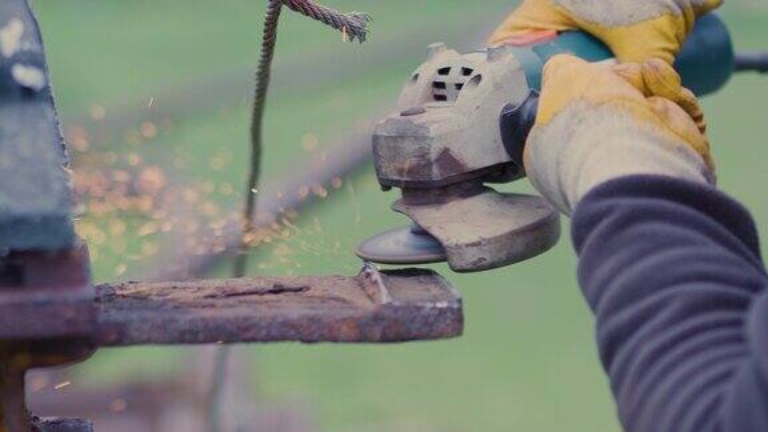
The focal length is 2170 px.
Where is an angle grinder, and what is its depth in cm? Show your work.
Location: (490, 143)
Opposite edges: (358, 251), (714, 15)
Apparent size = sqrt((714 - 358)^2 + (251 - 15)^2) = 427 px
Physical size ≈ 33.0 cm
Depth = focal length * physical size / apparent size = 2170 * 33.0 / 427 = 167.7 cm
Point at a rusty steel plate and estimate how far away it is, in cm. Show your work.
Location: (280, 310)
Opposite edges: (96, 315), (459, 304)
Apparent size = sqrt((459 - 96)^2 + (315 - 304)^2) = 363 px
Physical size ≈ 22.9 cm
Depth = focal length * physical size / apparent size = 2170 * 22.9 / 363 = 136.9 cm
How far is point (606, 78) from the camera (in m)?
1.47
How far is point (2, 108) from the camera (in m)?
1.32
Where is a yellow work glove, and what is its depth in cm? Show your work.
Location: (614, 128)
Opposite edges: (528, 136), (703, 119)
Apparent size = sqrt((703 - 528)^2 + (136 - 119)^2) = 176 px
Physical size ≈ 11.7 cm
Depth = focal length * physical size / apparent size = 2170 * 11.7 / 176 = 144.3 cm
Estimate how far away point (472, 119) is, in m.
1.68
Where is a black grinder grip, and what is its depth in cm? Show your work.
Location: (518, 127)
Opposite edges: (512, 160), (532, 91)
Apparent size = sqrt((532 - 512)^2 + (160 - 91)^2) = 72 px
Physical size ≈ 5.3 cm
Depth = focal length * physical size / apparent size = 2170 * 5.3 / 72 = 159.7 cm
